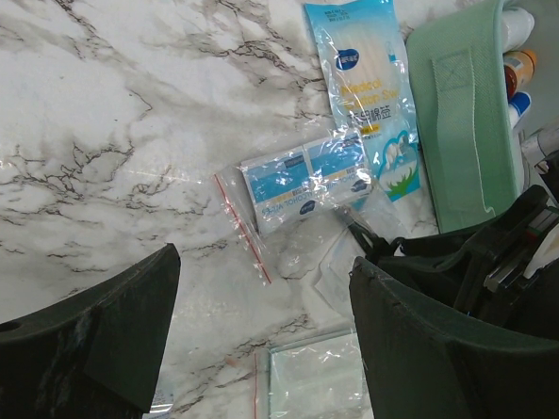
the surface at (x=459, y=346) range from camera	6.4 centimetres
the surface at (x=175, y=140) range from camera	22.3 centimetres
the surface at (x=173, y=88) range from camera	22.2 centimetres
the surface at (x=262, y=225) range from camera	26.0 centimetres
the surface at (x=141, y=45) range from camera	21.0 centimetres
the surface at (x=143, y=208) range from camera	21.2 centimetres
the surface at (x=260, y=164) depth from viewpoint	25.4 centimetres
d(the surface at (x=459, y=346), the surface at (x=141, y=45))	21.8 centimetres
